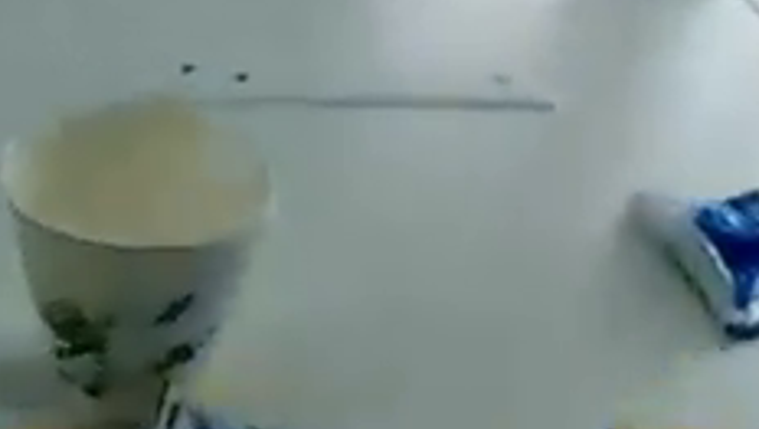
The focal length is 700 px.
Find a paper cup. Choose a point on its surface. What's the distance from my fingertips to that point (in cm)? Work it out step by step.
Where the fingertips would meet: at (308, 417), depth: about 12.4 cm
Paper cup: at (142, 198), depth: about 18.2 cm
Ahead = object depth - fingertip depth = 18.2 - 12.4 = 5.8 cm
Right of the fingertips: about -4.6 cm
Down from the fingertips: about -3.7 cm
Straight-line distance = sqrt(ahead^2 + right^2 + down^2) = sqrt(5.8^2 + (-4.6)^2 + (-3.7)^2) = 8.3 cm
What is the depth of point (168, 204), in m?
0.18
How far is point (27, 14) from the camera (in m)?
0.45
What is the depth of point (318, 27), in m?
0.53
